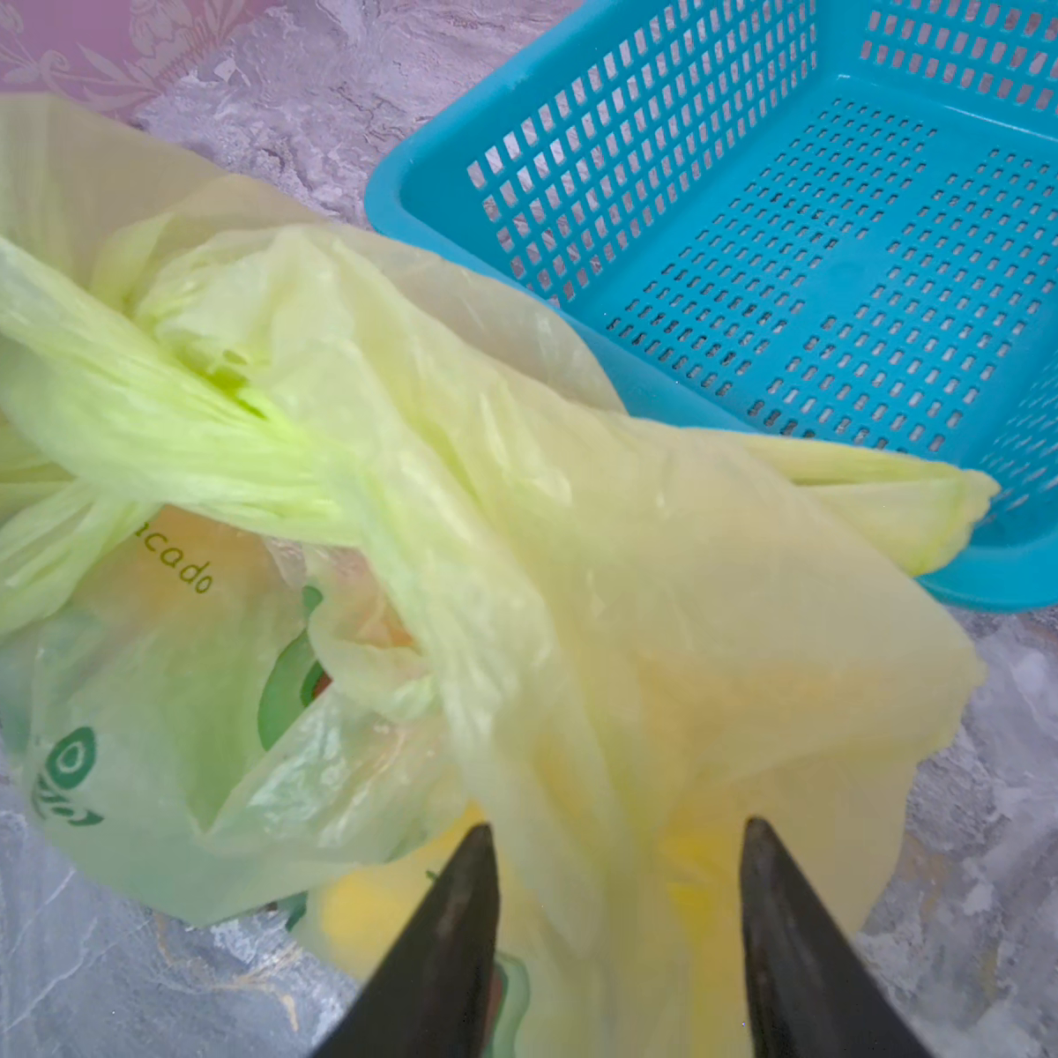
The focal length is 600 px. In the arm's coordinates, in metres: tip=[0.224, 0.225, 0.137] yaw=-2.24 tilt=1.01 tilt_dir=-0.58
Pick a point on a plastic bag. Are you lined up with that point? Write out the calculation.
Plastic bag: at (301, 383)
Where the gripper would land if lowered straight down: (661, 874)
Offset right in the picture ≈ -0.037 m
Offset up in the picture ≈ 0.053 m
Picture right, in the arm's axes = (cos(yaw), sin(yaw)) = (cos(-2.24), sin(-2.24)) = (-0.620, -0.784)
Picture up, in the arm's axes = (-sin(yaw), cos(yaw)) = (0.784, -0.620)
Move = offset right × picture right + offset up × picture up = -0.037 × (-0.620, -0.784) + 0.053 × (0.784, -0.620) = (0.064, -0.004) m
Goal = tip + move = (0.224, 0.225) + (0.064, -0.004) = (0.288, 0.221) m
Length of the move = √(0.064² + (-0.004)²) = 0.064 m
Lined up (within 0.02 m)? 0.064 ≥ 0.02, so no
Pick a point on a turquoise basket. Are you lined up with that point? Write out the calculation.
Turquoise basket: at (935, 229)
Where the gripper would land if lowered straight down: (661, 874)
Offset right in the picture ≈ 0.159 m
Offset up in the picture ≈ 0.275 m
Picture right, in the arm's axes = (cos(yaw), sin(yaw)) = (cos(-2.24), sin(-2.24)) = (-0.620, -0.784)
Picture up, in the arm's axes = (-sin(yaw), cos(yaw)) = (0.784, -0.620)
Move = offset right × picture right + offset up × picture up = 0.159 × (-0.620, -0.784) + 0.275 × (0.784, -0.620) = (0.117, -0.295) m
Goal = tip + move = (0.224, 0.225) + (0.117, -0.295) = (0.341, -0.070) m
Length of the move = √(0.117² + (-0.295)²) = 0.317 m
Lined up (within 0.02 m)? 0.317 ≥ 0.02, so no
